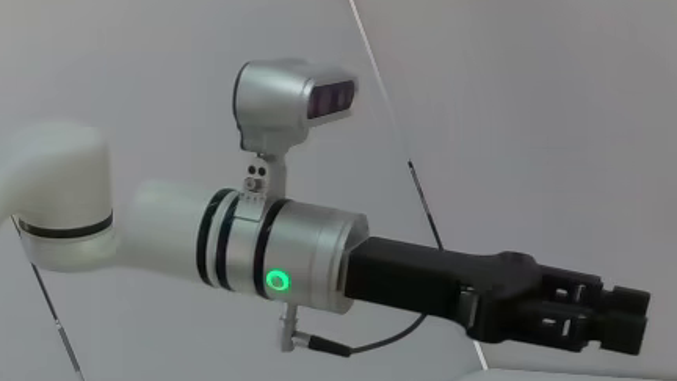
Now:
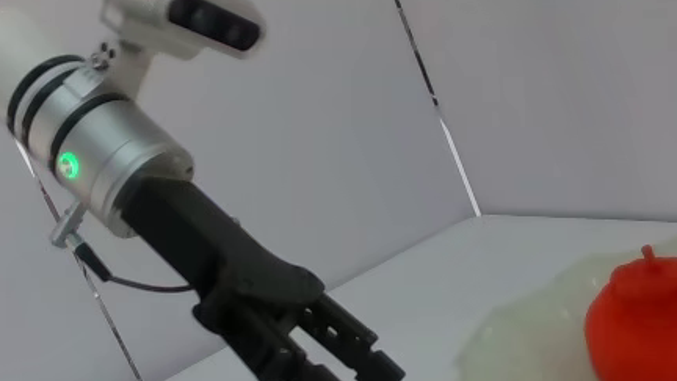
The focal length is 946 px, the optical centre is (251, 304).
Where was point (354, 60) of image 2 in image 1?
[366, 212]
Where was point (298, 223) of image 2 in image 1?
[307, 366]
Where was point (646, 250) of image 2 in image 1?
out of view
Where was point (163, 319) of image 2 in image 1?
out of view
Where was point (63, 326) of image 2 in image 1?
out of view
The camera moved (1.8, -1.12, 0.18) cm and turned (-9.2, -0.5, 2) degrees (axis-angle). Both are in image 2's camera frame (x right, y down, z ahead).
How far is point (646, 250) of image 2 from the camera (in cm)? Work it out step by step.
Match in image 1: out of view, so can't triangulate
Depth ≈ 50.4 cm
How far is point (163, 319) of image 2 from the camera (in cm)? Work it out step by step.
Match in image 1: out of view, so can't triangulate
Depth ≈ 94.8 cm
